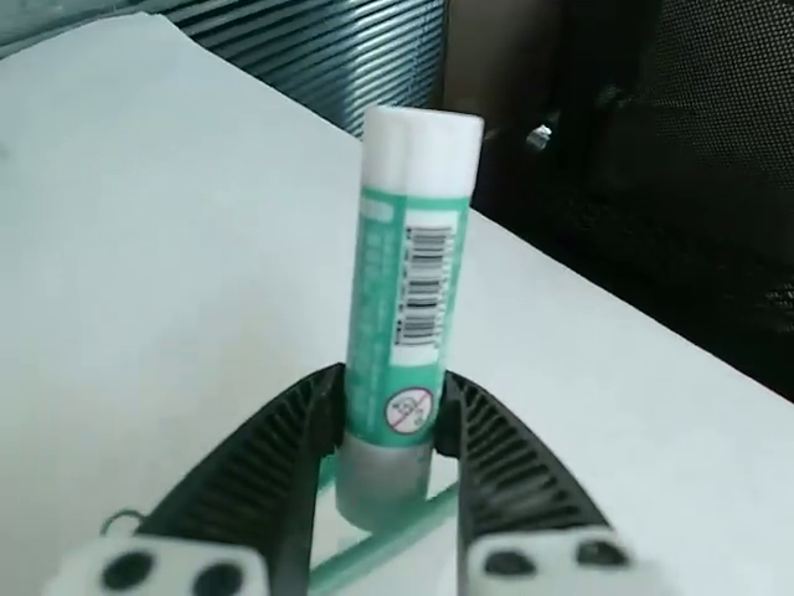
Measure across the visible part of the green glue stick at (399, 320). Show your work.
Physical size ≈ 2.1 cm
Edges: (350, 315), (449, 327)
Size in pixels = √((449 - 350)² + (327 - 315)²) = 100 px
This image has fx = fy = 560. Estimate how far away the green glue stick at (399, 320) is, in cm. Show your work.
Distance = focal length × physical size / size in pixels = 560 × 2.1 / 100 = 11.8 cm
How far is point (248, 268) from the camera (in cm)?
37.1
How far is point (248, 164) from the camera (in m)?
0.42
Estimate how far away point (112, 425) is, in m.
0.31
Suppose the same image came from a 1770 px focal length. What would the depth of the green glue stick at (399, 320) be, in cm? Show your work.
Distance = focal length × physical size / size in pixels = 1770 × 2.1 / 100 = 37.2 cm
